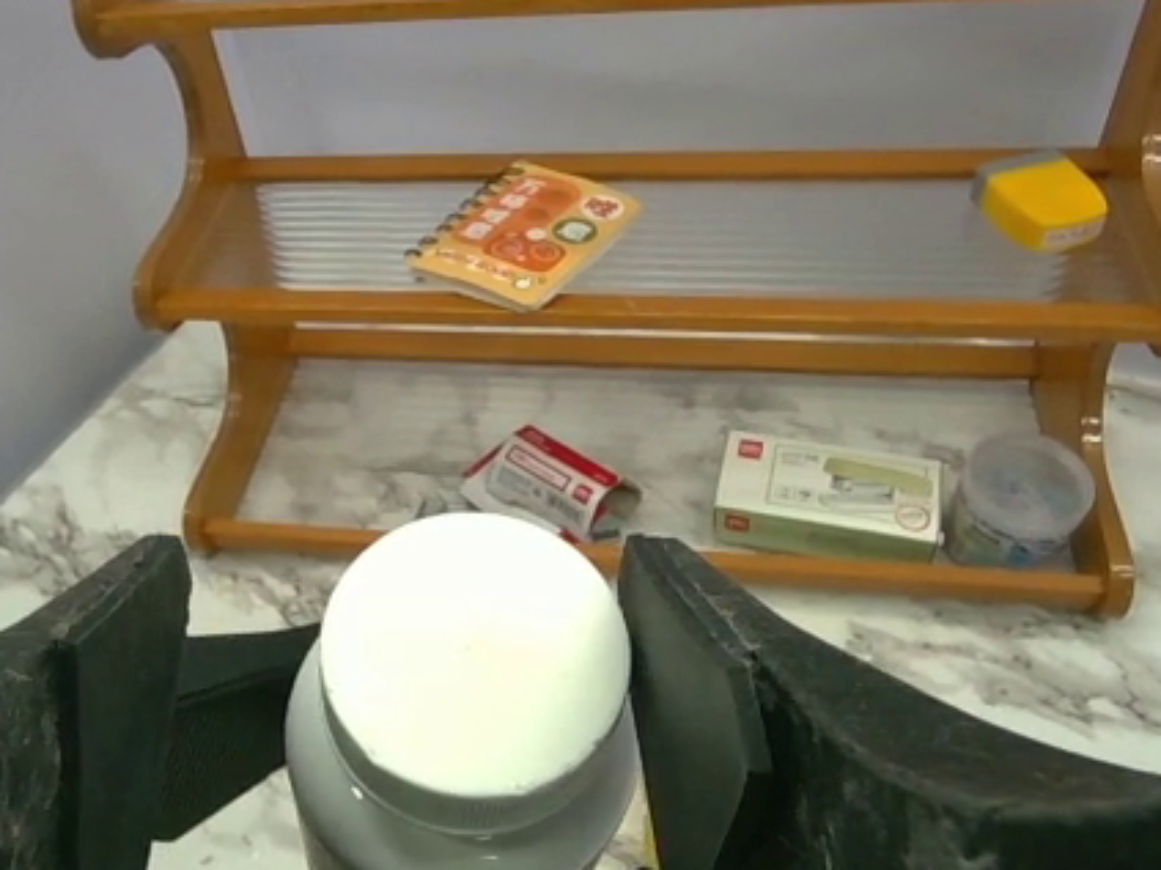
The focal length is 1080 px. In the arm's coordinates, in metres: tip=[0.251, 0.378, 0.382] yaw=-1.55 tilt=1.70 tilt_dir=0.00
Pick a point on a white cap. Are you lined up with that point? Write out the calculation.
White cap: pixel (476, 646)
Spot straight below the gripper: (403, 557)
Offset right in the picture: about 0.011 m
Offset up in the picture: about -0.019 m
Picture right, in the arm's axes = (cos(yaw), sin(yaw)) = (cos(-1.55), sin(-1.55)) = (0.021, -1.000)
Picture up, in the arm's axes = (-sin(yaw), cos(yaw)) = (1.000, 0.021)
Move = offset right * picture right + offset up * picture up = 0.011 * (0.021, -1.000) + (-0.019) * (1.000, 0.021) = (-0.019, -0.011) m
New position = tip + move = (0.251, 0.378) + (-0.019, -0.011) = (0.232, 0.367) m
Length of the move = sqrt((-0.019)^2 + (-0.011)^2) = 0.022 m
Lined up (within 0.02 m)? 0.022 >= 0.02, so no
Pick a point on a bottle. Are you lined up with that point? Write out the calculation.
Bottle: pixel (462, 734)
Spot straight below the gripper: (403, 557)
Offset right in the picture: about 0.008 m
Offset up in the picture: about -0.029 m
Picture right, in the arm's axes = (cos(yaw), sin(yaw)) = (cos(-1.55), sin(-1.55)) = (0.021, -1.000)
Picture up, in the arm's axes = (-sin(yaw), cos(yaw)) = (1.000, 0.021)
Move = offset right * picture right + offset up * picture up = 0.008 * (0.021, -1.000) + (-0.029) * (1.000, 0.021) = (-0.029, -0.009) m
New position = tip + move = (0.251, 0.378) + (-0.029, -0.009) = (0.222, 0.369) m
Length of the move = sqrt((-0.029)^2 + (-0.009)^2) = 0.030 m
Lined up (within 0.02 m)? 0.030 >= 0.02, so no
